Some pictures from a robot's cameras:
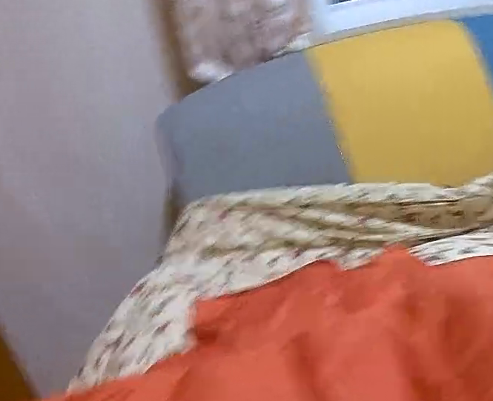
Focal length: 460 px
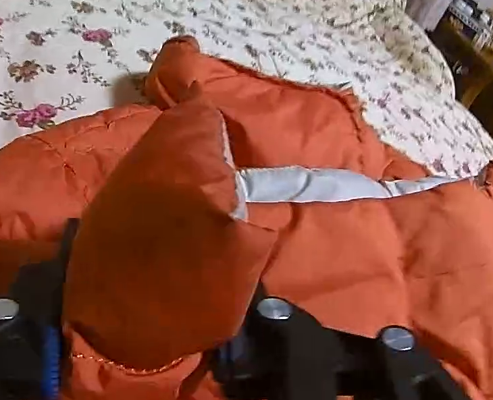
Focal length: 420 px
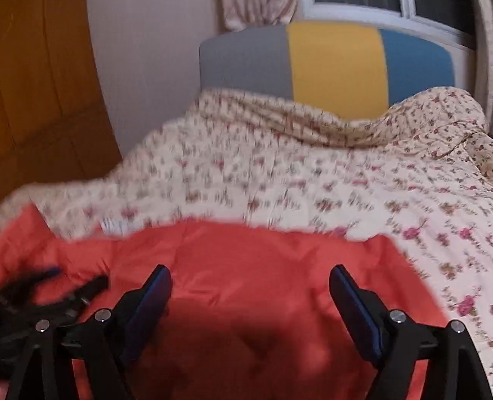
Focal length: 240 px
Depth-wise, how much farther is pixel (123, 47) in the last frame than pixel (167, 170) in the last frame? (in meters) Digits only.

0.55

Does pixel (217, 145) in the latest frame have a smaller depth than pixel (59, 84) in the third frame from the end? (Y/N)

Y

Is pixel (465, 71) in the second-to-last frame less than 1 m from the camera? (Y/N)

N

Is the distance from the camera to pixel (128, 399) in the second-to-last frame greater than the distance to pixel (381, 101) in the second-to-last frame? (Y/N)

N

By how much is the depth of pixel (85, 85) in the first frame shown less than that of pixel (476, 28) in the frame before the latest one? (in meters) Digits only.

0.29

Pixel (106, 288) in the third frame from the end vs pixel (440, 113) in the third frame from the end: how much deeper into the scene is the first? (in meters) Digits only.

0.49

